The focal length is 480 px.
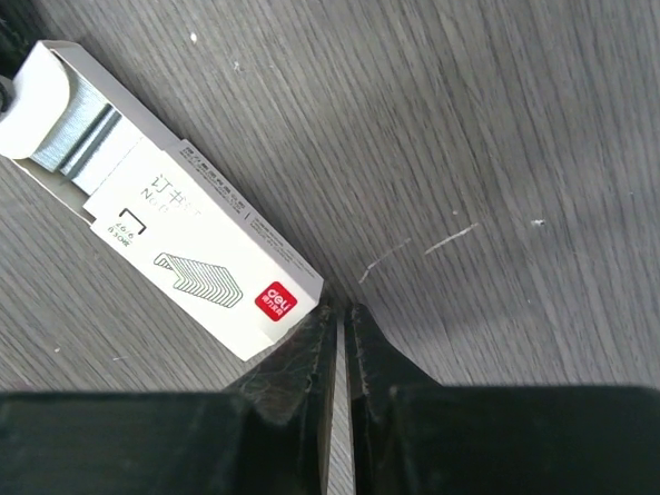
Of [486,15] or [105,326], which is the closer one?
[486,15]

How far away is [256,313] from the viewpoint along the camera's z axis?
128 mm

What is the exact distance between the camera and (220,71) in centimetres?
12.0

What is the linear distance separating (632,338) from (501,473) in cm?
15.0

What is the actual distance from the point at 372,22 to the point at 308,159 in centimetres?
3.7

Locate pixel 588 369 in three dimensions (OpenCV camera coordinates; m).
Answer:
(0.087, 0.041, 0.157)

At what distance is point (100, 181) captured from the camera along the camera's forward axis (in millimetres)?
122

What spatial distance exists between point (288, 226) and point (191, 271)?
30mm

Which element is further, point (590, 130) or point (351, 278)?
point (351, 278)

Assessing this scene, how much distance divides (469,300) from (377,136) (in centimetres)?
5.9

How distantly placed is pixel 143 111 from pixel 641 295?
0.15 meters

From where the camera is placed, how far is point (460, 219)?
13.5cm

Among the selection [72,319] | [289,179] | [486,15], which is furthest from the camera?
[72,319]

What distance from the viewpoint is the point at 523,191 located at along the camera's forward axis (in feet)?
0.43

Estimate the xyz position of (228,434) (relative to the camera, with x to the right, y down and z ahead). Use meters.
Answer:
(-0.008, 0.015, 0.040)

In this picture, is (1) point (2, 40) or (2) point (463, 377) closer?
(1) point (2, 40)

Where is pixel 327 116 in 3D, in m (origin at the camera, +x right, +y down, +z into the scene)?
(0.000, -0.034, 0.124)

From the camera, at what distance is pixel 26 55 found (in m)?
0.12

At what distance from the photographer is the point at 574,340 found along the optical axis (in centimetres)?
15.2

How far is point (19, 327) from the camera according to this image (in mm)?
158

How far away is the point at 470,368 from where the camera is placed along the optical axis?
15.8 cm

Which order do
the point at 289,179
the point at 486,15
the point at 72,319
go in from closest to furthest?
the point at 486,15
the point at 289,179
the point at 72,319

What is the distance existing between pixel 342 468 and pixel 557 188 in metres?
0.13
